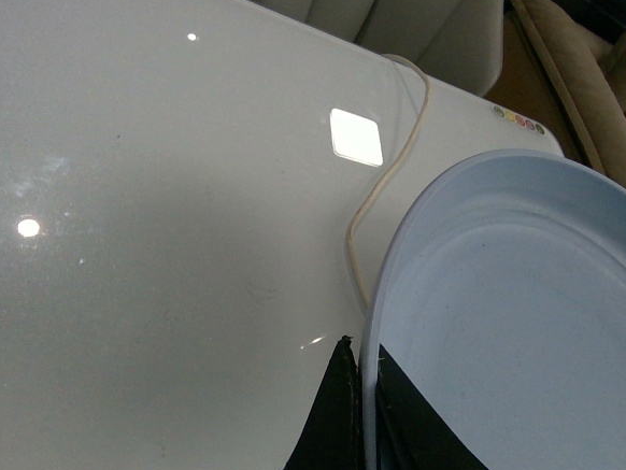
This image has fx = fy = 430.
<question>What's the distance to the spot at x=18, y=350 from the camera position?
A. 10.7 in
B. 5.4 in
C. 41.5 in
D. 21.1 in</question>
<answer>A.</answer>
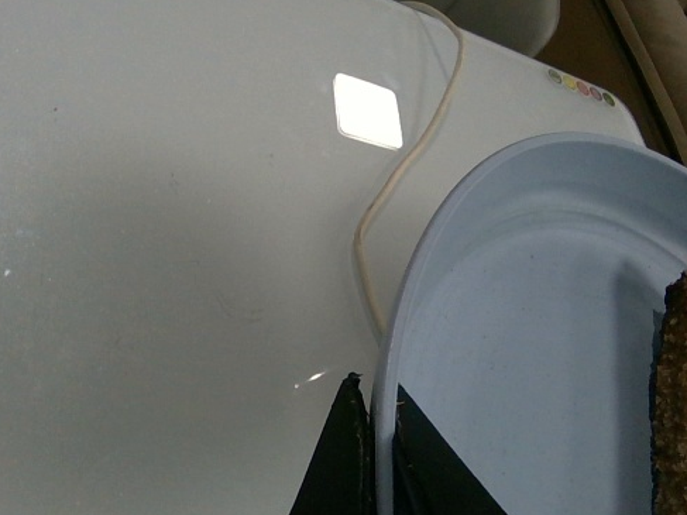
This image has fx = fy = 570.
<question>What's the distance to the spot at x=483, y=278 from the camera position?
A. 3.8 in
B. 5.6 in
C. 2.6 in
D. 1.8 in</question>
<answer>B.</answer>
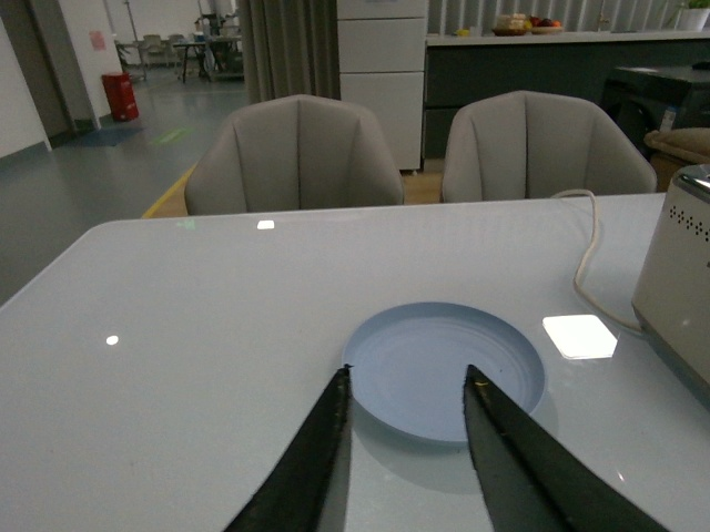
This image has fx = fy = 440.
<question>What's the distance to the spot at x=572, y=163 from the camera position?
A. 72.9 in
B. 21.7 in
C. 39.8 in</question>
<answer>C.</answer>
